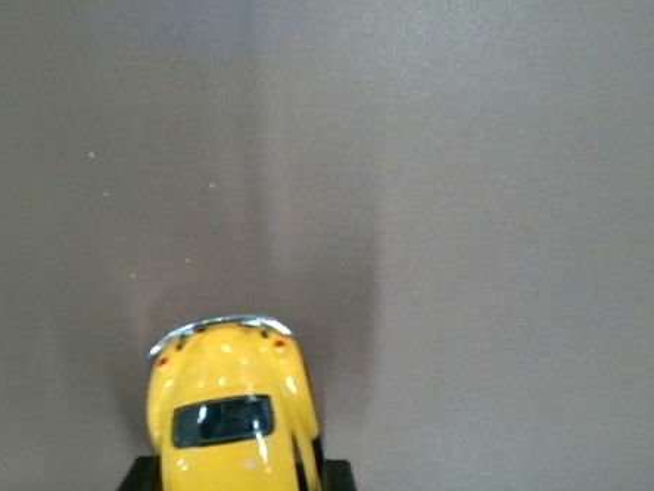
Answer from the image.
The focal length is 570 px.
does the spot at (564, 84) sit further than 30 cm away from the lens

nope

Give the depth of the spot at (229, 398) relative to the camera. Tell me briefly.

The camera is 13.6 cm from the spot at (229, 398).

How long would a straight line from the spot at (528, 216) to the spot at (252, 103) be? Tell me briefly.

About 8.5 cm, straight-line.

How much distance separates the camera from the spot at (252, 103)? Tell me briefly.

Somewhere near 16.3 cm.

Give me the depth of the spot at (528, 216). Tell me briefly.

About 16.8 cm.

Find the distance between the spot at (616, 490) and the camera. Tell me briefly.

The camera is 17.1 cm from the spot at (616, 490).

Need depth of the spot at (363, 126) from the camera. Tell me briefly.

16.5 cm or so.

